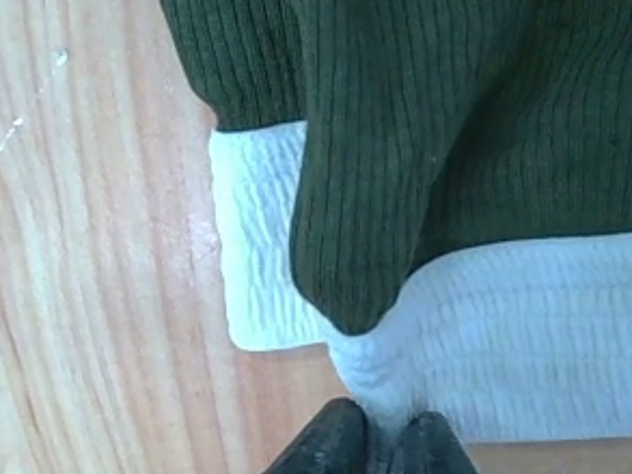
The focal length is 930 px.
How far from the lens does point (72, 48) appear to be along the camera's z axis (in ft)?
0.49

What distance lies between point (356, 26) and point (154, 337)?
0.218 ft

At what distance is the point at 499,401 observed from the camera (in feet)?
0.47

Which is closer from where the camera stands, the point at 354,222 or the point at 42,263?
the point at 354,222

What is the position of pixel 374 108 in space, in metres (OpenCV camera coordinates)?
(0.008, -0.017, 0.123)

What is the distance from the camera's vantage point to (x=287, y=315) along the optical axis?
0.483 ft

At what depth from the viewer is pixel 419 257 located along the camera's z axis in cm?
13.7

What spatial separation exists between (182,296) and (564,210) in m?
0.06

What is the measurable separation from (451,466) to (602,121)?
2.04 inches

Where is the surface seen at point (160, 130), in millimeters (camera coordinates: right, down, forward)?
(-24, -16, 150)

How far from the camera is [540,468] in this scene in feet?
0.50

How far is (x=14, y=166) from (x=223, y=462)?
0.06 meters

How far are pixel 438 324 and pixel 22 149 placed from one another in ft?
0.24

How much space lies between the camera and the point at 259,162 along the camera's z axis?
141 mm

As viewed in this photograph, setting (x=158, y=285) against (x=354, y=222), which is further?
(x=158, y=285)

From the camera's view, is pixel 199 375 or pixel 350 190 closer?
pixel 350 190

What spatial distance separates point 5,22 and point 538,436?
106 millimetres

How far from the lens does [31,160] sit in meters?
0.16

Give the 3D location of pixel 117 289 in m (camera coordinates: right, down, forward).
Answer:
(-0.032, 0.009, 0.159)

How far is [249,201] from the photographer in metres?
0.14

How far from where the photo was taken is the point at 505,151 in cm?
12.9
